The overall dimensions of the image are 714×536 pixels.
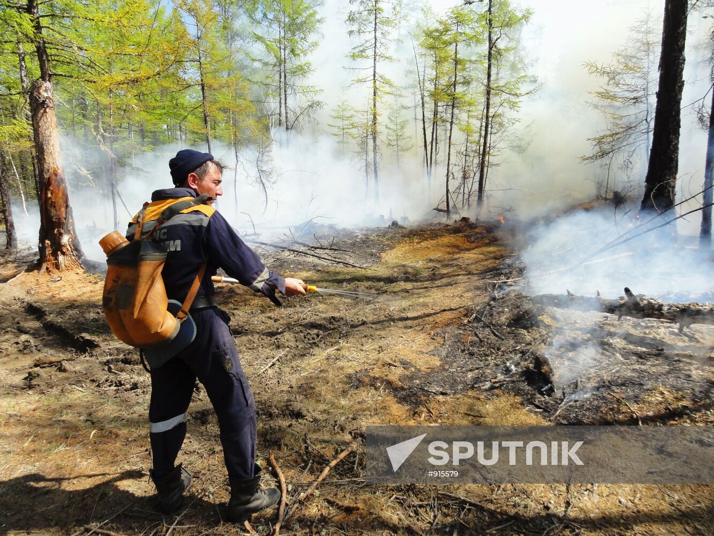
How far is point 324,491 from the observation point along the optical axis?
245 cm

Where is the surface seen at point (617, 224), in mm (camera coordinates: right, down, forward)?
(5629, -930, 7660)

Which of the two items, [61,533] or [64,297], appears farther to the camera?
[64,297]

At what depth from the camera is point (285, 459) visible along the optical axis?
109 inches

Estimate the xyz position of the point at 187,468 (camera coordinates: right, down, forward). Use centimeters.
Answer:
(-128, 151, 268)

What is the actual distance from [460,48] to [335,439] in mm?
23327

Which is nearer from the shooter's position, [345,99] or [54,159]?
[54,159]

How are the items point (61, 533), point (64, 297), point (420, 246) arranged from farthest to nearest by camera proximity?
point (420, 246) → point (64, 297) → point (61, 533)

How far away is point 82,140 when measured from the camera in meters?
20.9

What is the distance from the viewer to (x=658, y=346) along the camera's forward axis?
12.3 feet

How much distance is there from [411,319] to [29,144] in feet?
45.7

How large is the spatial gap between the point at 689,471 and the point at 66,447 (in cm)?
457

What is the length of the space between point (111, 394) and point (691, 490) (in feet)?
16.2

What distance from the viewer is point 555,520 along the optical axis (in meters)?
2.14

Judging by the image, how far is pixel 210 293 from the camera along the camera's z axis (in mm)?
2264

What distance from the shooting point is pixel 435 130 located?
25.6m

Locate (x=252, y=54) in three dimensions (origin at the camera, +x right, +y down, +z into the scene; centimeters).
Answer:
(-646, -1314, 2184)

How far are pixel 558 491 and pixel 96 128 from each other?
25479 millimetres

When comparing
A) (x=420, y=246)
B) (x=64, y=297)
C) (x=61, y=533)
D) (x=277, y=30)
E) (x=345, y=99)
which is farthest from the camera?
(x=345, y=99)

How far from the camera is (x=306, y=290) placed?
2529 mm

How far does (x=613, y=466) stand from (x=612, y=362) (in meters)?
1.45

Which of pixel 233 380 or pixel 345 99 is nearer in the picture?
pixel 233 380

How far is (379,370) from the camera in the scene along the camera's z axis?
4.10 metres
